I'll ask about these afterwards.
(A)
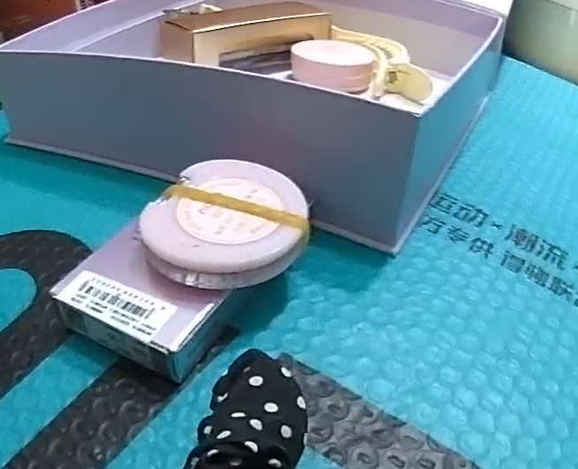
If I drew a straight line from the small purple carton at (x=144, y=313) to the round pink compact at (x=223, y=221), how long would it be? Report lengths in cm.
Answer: Estimated: 3.8 centimeters.
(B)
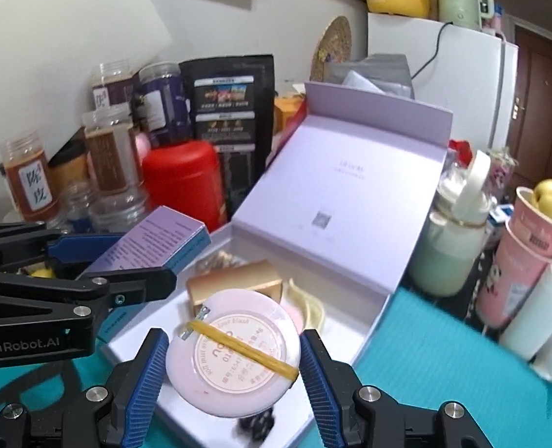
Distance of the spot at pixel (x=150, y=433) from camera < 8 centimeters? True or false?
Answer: False.
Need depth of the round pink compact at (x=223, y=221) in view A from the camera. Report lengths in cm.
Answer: Roughly 16.7 centimeters from the viewpoint.
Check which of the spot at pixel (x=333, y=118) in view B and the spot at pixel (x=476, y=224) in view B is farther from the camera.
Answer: The spot at pixel (x=333, y=118) in view B sits farther back.
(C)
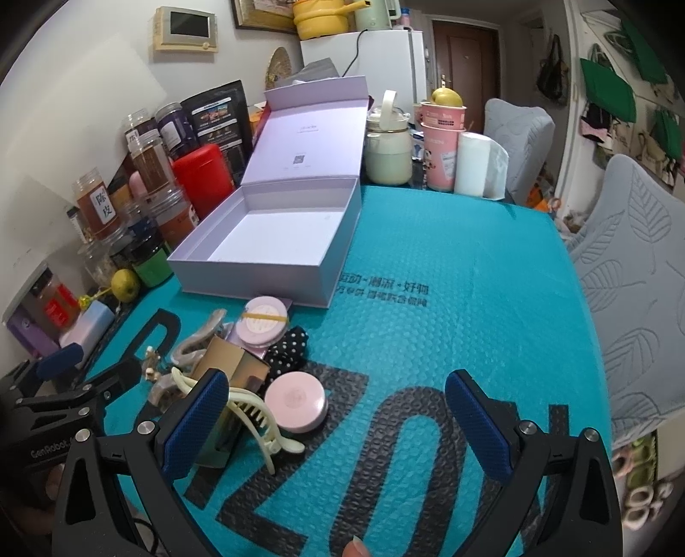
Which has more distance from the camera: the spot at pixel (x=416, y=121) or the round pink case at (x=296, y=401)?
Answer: The spot at pixel (x=416, y=121), by depth.
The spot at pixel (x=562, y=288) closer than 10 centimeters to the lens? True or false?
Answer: False.
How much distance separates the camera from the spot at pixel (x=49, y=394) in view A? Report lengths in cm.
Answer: It's roughly 14.5 centimeters from the lens.
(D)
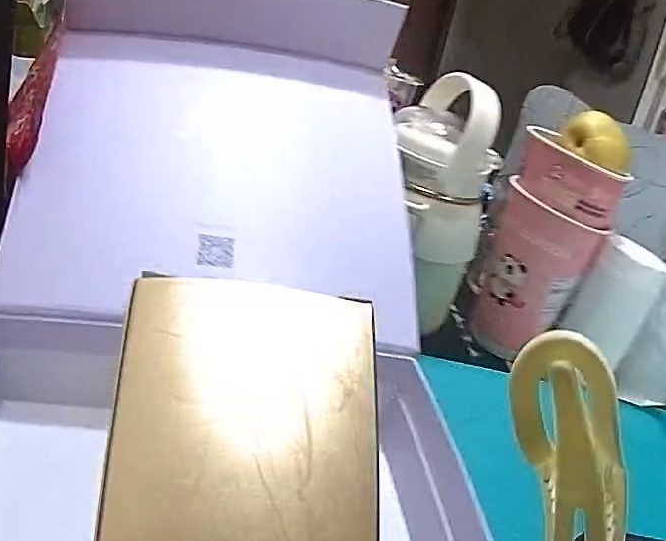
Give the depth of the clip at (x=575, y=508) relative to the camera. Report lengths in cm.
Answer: I'd estimate 12.0 centimeters.
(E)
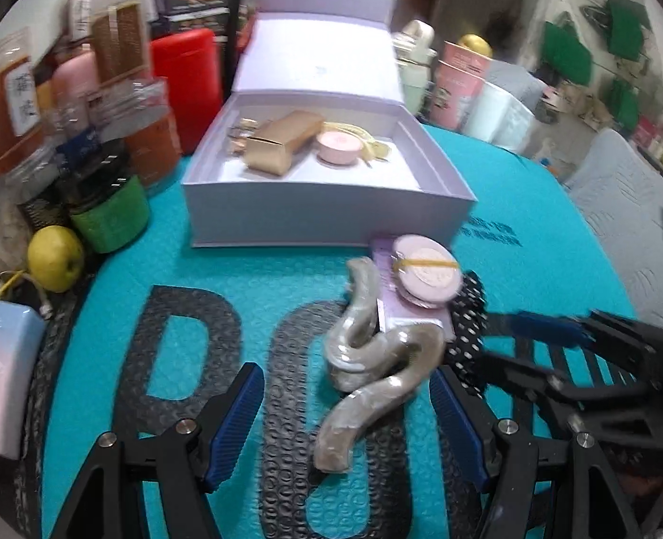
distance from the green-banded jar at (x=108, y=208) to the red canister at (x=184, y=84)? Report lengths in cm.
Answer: That's roughly 16.6 centimeters.
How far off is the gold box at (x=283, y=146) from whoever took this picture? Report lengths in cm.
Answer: It's 25.3 centimeters away.
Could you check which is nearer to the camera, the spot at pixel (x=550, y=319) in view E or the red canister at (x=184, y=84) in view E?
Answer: Should be the spot at pixel (x=550, y=319) in view E.
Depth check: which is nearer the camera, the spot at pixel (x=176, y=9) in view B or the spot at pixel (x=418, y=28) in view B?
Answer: The spot at pixel (x=176, y=9) in view B sits closer.
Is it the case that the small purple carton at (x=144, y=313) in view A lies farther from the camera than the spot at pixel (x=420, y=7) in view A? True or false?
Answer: False.
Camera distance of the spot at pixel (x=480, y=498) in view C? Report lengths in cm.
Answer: Looks like 13.0 centimeters.
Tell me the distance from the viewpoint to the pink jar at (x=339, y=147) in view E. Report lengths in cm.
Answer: Close to 29.5 centimeters.
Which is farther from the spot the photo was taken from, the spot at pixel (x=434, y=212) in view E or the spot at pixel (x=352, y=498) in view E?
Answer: The spot at pixel (x=434, y=212) in view E, it's more distant.
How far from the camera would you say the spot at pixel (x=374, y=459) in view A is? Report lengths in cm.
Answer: The camera is 13.4 centimeters from the spot at pixel (x=374, y=459) in view A.
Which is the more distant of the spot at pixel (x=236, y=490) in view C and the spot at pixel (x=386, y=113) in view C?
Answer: Farther: the spot at pixel (x=386, y=113) in view C
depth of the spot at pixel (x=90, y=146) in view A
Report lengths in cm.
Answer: I'd estimate 25.0 centimeters.
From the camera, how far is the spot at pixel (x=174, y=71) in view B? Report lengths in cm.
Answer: Depth: 35.7 centimeters.
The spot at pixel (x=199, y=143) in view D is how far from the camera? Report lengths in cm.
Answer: I'd estimate 34.4 centimeters.
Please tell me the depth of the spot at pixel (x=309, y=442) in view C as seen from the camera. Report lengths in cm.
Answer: Around 18.6 centimeters.
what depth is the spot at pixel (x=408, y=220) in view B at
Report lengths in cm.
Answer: I'd estimate 31.8 centimeters.
